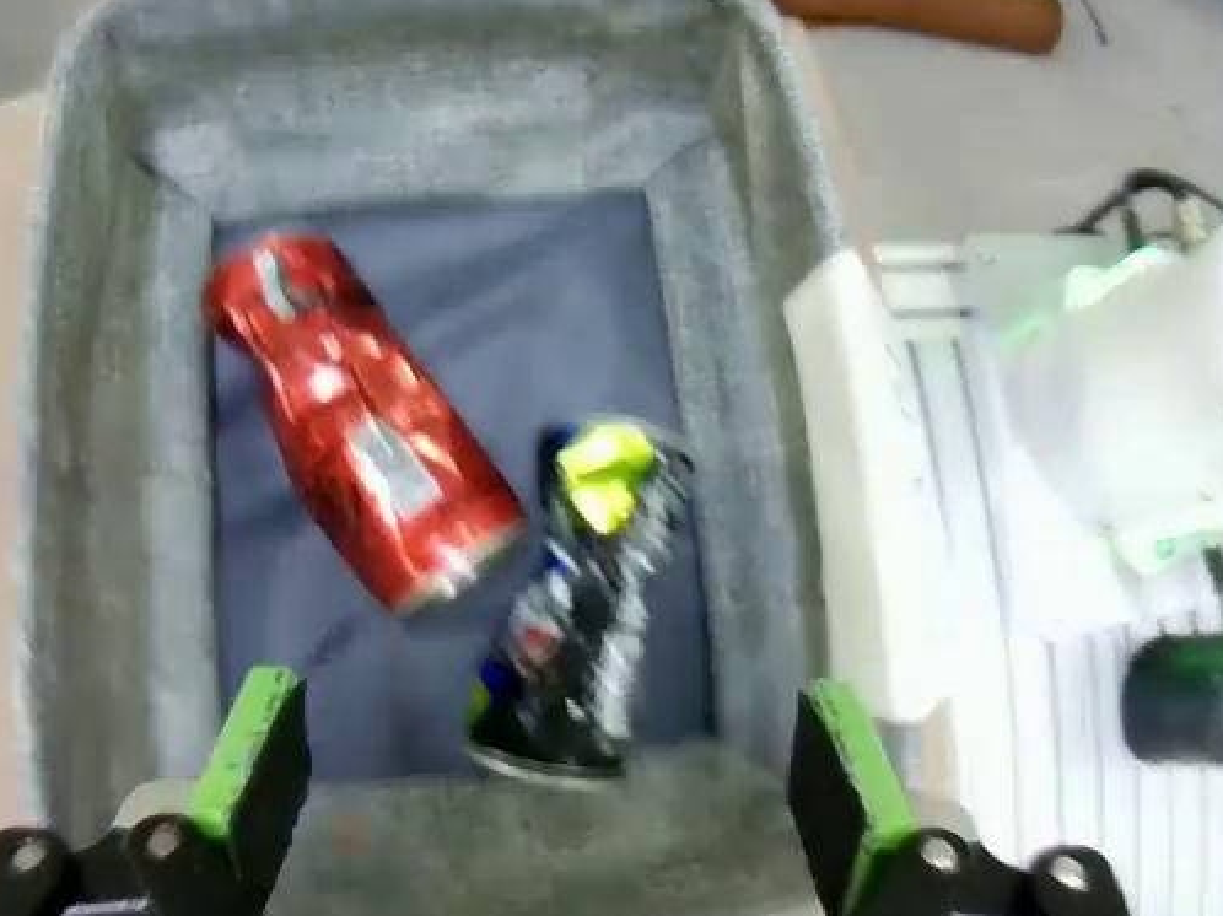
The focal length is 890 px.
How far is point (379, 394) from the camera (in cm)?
25.9
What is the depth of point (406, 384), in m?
0.26
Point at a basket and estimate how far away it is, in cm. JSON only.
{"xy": [74, 487], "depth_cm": 23.1}
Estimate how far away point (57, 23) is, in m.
1.28
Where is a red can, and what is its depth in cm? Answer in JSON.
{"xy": [357, 421], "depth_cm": 25.5}
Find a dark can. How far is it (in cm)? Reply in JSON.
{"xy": [580, 597], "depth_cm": 24.6}
